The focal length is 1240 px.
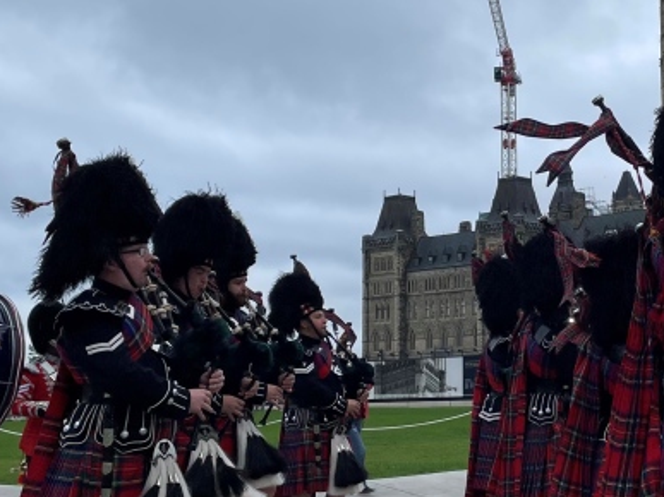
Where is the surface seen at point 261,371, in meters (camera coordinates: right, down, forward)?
(-0.39, 0.70, 7.26)

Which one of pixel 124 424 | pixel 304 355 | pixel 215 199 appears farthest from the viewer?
pixel 304 355

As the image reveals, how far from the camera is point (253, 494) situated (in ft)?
22.3

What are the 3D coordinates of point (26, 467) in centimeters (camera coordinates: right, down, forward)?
(-158, 114, 691)

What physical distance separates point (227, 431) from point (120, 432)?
1.66m

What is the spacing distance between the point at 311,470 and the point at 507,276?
229 cm

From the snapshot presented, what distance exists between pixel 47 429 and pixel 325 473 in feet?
13.6

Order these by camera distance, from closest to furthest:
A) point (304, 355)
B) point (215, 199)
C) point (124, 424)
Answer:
point (124, 424), point (215, 199), point (304, 355)

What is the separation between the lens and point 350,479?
1040cm

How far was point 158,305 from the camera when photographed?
700 centimetres

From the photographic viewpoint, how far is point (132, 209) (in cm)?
658

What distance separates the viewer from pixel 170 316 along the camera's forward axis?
23.3 feet

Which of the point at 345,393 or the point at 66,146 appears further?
the point at 345,393

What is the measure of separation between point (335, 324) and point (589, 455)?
4104 mm

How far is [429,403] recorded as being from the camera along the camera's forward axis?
69.2m

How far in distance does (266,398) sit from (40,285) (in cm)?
205

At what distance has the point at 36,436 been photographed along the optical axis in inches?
276

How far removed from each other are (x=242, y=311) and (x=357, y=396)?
124 inches

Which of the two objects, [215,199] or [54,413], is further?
[215,199]

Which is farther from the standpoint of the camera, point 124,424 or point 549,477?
point 549,477

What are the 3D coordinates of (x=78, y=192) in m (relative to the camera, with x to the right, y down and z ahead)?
(-1.29, -0.29, 6.63)

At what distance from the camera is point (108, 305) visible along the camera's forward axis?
6.30 meters

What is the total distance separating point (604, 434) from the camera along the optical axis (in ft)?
23.3
